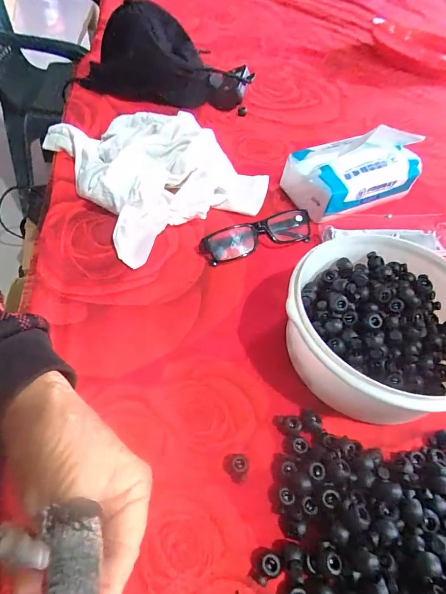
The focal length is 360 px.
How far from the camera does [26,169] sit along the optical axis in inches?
37.92

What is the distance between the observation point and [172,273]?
0.38m

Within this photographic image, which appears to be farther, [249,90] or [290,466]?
[249,90]

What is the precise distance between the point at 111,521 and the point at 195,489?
7.7 cm

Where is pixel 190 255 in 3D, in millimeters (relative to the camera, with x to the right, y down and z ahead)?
(-37, -46, 401)

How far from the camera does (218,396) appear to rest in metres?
0.30

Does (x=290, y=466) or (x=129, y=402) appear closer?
(x=290, y=466)

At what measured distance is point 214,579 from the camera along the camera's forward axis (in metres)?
0.23

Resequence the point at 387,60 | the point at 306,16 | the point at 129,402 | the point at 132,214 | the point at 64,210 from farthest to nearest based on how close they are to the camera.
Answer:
the point at 306,16 > the point at 387,60 > the point at 64,210 > the point at 132,214 > the point at 129,402

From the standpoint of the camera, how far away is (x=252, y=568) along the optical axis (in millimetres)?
230

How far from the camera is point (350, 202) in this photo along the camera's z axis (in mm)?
442

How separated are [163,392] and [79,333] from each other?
99mm

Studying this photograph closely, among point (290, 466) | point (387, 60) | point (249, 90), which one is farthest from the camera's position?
point (387, 60)

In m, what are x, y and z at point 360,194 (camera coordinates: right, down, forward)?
(0.167, -0.125, 0.441)

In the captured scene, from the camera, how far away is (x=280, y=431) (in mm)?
288

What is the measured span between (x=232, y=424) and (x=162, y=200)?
0.26m

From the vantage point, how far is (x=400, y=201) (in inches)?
19.69

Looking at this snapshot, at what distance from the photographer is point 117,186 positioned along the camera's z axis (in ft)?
1.33

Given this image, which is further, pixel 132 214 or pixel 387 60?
pixel 387 60

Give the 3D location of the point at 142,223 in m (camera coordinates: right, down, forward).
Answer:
(-0.089, -0.081, 0.396)

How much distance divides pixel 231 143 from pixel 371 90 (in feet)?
1.34

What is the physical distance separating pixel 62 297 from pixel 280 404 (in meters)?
0.23

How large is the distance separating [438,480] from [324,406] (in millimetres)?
93
